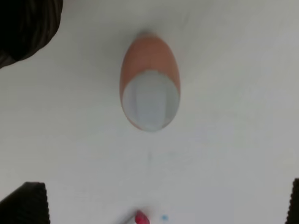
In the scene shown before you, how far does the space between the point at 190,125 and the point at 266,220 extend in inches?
4.02

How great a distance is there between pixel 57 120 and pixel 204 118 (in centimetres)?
11.0

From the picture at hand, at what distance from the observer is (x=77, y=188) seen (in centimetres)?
29.2

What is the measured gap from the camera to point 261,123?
28.5 centimetres

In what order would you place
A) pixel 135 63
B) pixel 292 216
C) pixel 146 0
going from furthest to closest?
pixel 146 0, pixel 135 63, pixel 292 216

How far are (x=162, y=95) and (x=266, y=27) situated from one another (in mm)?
137

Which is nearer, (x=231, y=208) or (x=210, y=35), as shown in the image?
(x=210, y=35)

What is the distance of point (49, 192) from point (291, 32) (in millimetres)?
218

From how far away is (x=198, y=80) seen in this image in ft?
0.902

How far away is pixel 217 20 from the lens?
26.5cm

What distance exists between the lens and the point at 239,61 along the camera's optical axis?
27.3 centimetres

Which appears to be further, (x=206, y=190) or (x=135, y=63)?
(x=206, y=190)

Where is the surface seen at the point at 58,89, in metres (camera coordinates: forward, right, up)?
(0.274, -0.067, 0.016)

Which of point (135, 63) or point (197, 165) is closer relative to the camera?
point (135, 63)

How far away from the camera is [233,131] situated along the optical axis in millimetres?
286

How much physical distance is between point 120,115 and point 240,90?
9.2 cm

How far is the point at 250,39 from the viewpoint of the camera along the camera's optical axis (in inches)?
10.60

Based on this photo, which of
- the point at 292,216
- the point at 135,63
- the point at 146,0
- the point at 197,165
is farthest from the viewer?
the point at 197,165

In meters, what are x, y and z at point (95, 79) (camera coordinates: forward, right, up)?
(0.273, -0.040, 0.024)

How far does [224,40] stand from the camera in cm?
26.9

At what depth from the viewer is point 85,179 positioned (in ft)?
0.954

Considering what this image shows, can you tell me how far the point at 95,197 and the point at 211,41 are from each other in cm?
15.0

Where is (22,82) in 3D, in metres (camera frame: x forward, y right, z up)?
(0.272, -0.092, 0.022)
